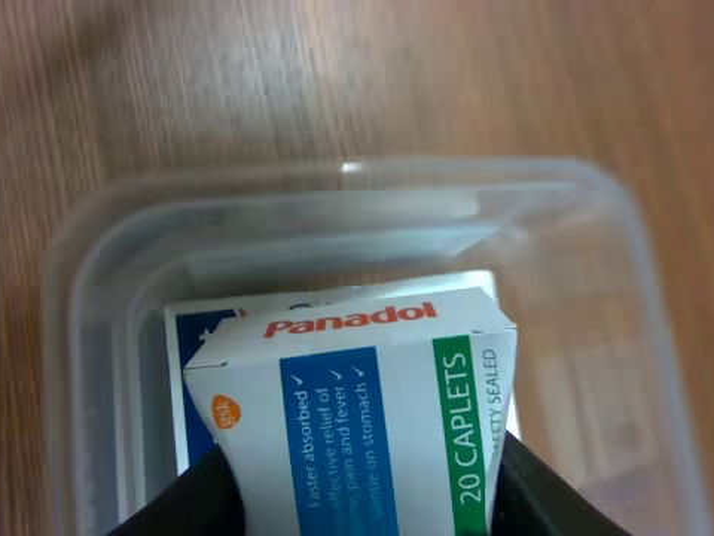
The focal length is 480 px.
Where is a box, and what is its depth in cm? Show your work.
Pixel: (350, 393)
Edge pixels: (200, 411), (506, 411)
Size in the image = 506 - 200 = 306 px
Real size ≈ 4.6 cm
Distance = focal length * real size / size in the image = 480 * 4.6 / 306 = 7.2 cm
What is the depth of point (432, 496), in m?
0.073
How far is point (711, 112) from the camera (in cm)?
28.9
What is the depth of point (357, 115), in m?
0.216
